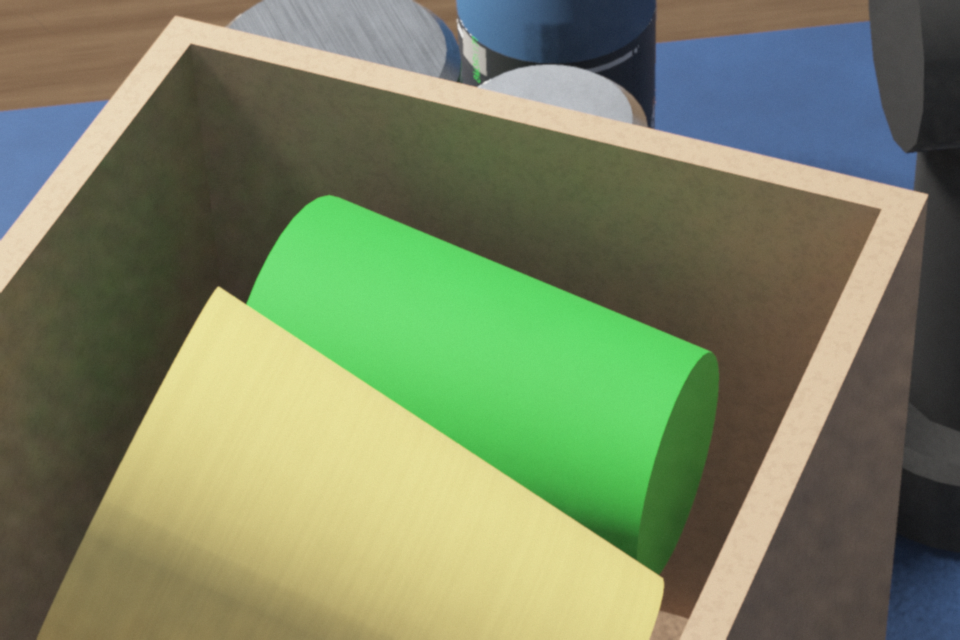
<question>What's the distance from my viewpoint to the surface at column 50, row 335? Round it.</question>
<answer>about 72 centimeters</answer>
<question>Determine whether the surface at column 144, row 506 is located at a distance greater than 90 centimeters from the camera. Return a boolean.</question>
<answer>false</answer>
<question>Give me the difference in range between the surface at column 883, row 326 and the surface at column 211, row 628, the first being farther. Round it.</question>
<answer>about 10 centimeters</answer>
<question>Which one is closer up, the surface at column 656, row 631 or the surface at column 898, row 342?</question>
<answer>the surface at column 898, row 342</answer>
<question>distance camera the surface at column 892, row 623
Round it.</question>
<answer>about 83 centimeters</answer>
